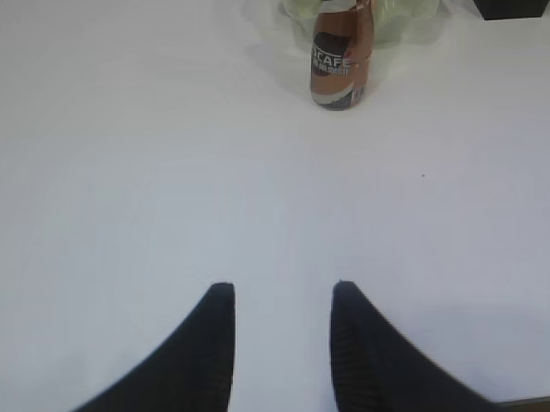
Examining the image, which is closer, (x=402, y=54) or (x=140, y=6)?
(x=402, y=54)

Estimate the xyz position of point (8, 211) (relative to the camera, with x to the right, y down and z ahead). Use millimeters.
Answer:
(-235, 5, 406)

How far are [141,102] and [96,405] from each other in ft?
1.495

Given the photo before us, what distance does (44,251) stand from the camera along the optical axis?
38.2cm

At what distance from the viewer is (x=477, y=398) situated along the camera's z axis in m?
0.072

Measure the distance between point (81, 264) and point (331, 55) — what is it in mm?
284

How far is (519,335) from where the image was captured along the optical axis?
0.332m

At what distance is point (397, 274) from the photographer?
362 millimetres

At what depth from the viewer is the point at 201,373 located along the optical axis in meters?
0.077

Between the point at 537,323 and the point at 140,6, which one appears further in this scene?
the point at 140,6

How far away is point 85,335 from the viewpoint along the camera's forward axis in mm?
340

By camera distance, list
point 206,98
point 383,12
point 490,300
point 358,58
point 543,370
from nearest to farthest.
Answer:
point 543,370, point 490,300, point 358,58, point 206,98, point 383,12

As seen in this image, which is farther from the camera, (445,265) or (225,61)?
(225,61)

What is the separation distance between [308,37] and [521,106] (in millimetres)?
246

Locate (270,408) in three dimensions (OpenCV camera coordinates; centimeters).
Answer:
(-0.3, 13.5, 30.8)

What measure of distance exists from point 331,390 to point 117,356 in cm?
15.2

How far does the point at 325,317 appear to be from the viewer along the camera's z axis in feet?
1.124

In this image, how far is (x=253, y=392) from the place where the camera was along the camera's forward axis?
31.4 centimetres

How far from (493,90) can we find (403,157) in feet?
0.470

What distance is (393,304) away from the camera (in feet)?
1.141

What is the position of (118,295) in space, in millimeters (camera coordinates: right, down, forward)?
(-121, 70, 357)

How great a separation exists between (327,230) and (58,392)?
230mm

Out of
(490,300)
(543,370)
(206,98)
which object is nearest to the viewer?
(543,370)
